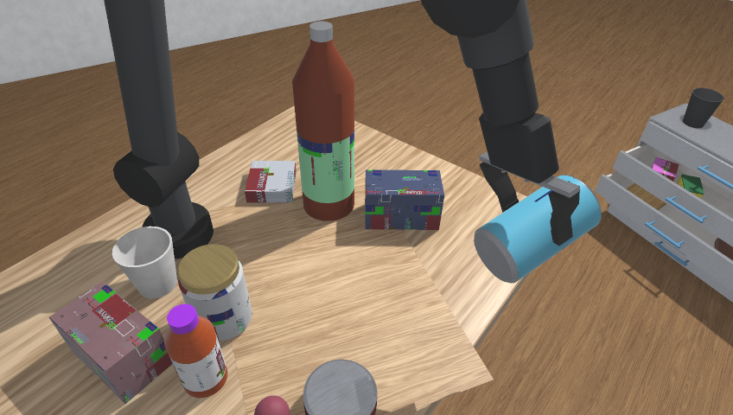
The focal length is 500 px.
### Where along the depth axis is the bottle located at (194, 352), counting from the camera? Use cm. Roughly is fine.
54 centimetres

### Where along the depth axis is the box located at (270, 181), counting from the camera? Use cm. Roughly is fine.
86 centimetres

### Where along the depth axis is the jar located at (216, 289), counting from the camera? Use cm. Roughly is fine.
59 centimetres

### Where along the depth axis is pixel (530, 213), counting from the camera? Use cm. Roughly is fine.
50 centimetres

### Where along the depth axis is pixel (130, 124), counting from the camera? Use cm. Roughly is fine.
62 centimetres

